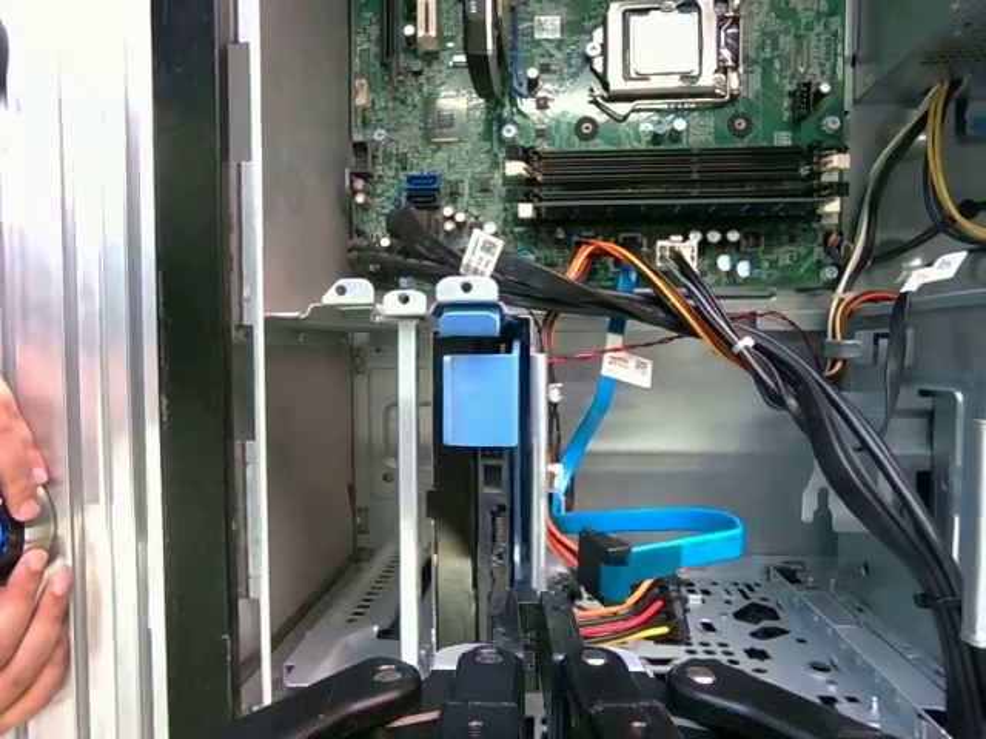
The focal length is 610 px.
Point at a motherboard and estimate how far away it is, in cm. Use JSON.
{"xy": [655, 127], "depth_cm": 29.8}
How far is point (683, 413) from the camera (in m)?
0.33
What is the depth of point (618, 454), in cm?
32.9
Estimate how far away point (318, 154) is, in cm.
27.5
